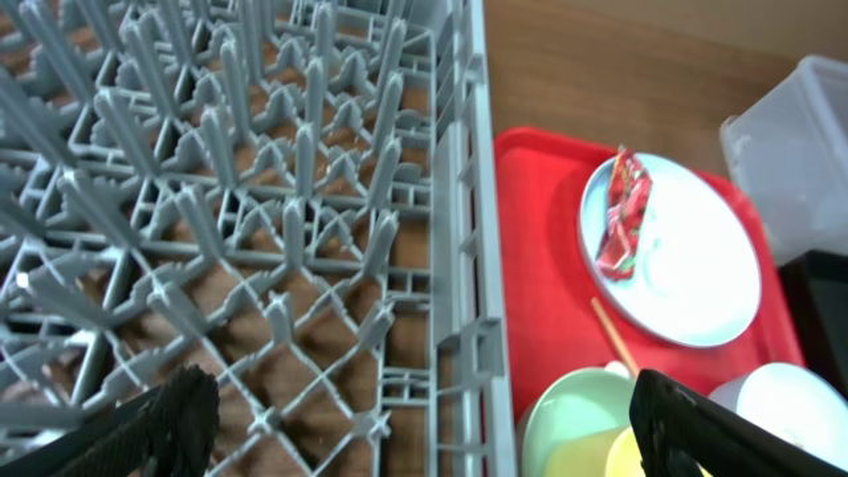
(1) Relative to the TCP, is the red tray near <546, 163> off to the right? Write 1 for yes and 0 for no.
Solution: 1
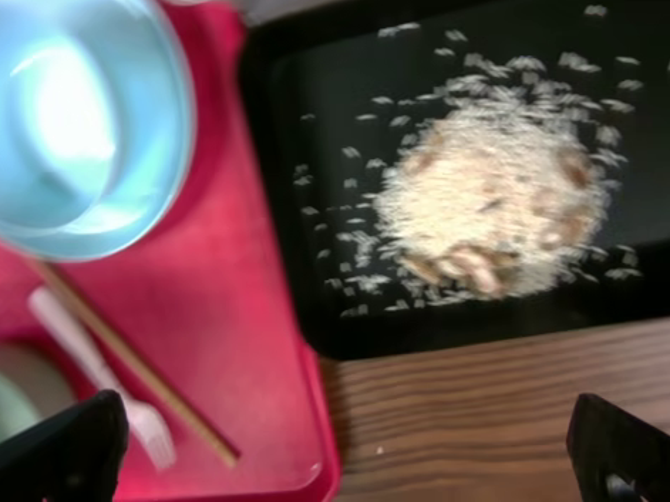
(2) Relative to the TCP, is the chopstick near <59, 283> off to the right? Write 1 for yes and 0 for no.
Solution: 0
